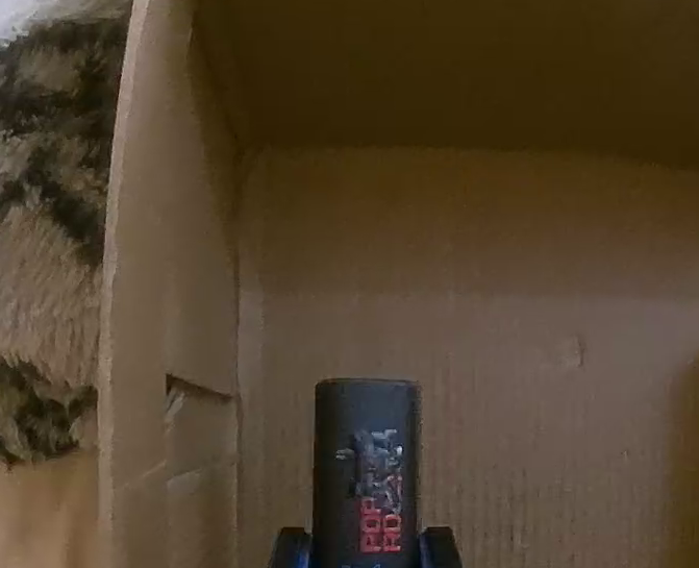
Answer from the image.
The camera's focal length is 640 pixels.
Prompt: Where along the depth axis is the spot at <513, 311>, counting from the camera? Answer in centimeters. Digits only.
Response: 19.0

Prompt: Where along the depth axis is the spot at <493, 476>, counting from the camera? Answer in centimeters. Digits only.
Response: 17.9

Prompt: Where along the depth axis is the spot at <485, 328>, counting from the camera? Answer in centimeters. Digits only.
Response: 18.9

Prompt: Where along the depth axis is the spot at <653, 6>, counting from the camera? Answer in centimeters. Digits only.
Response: 11.8

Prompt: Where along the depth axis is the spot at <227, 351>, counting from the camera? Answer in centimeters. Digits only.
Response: 16.7

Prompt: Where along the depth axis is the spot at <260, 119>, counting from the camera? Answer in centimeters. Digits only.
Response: 17.8

